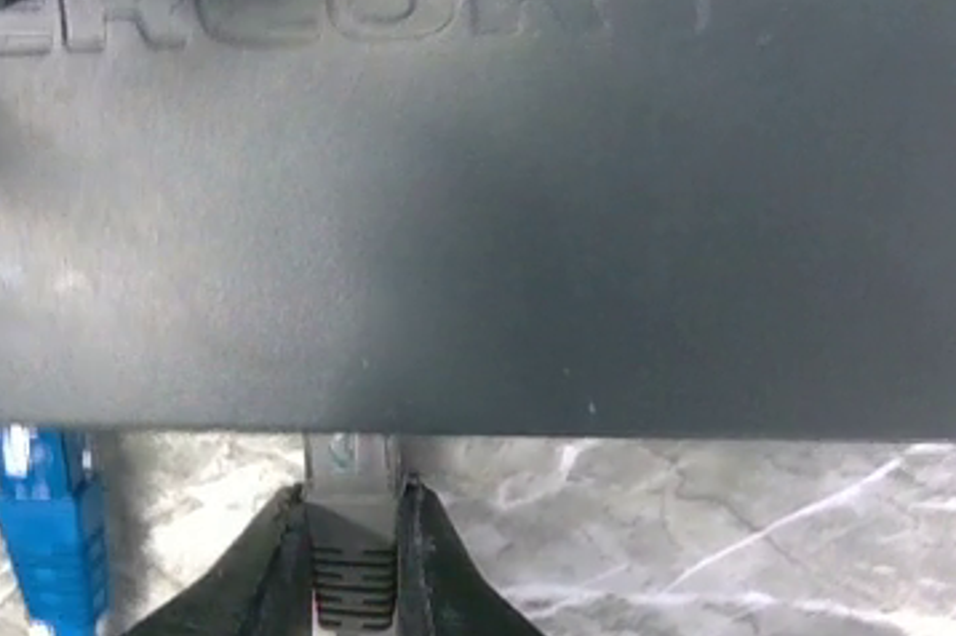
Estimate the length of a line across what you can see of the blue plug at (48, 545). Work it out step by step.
Actual size ≈ 1.4 cm
Edges: (7, 548), (108, 541)
Size in pixels = √((108 - 7)² + (548 - 541)²) = 101 px
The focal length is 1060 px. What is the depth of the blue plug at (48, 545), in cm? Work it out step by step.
Depth = focal length · actual size / size in pixels = 1060 · 1.4 / 101 = 14.7 cm
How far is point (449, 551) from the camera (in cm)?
11.4
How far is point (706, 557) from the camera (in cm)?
15.0
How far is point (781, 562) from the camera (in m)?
0.148
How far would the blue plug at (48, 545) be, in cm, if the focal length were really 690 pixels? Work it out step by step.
Depth = focal length · actual size / size in pixels = 690 · 1.4 / 101 = 9.6 cm
